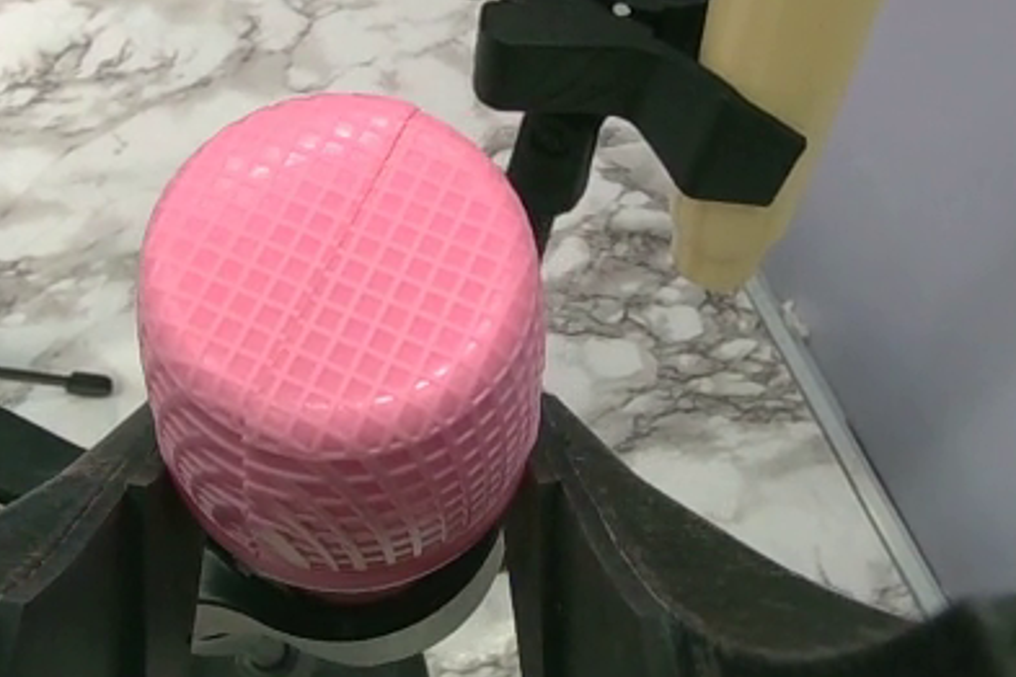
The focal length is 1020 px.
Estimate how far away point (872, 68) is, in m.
0.480
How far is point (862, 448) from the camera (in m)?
0.556
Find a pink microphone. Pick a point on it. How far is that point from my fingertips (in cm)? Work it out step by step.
Where the fingertips would meet: pixel (358, 421), depth ≈ 14.9 cm
Pink microphone: pixel (337, 301), depth ≈ 8.9 cm
Ahead = object depth − fingertip depth = 8.9 − 14.9 = -6.0 cm
Right of the fingertips ≈ 0.1 cm
Down from the fingertips ≈ -1.8 cm
Straight-line distance = √(ahead² + right² + down²) = √((-6.0)² + 0.1² + (-1.8)²) = 6.3 cm
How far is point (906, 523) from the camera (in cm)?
53.5
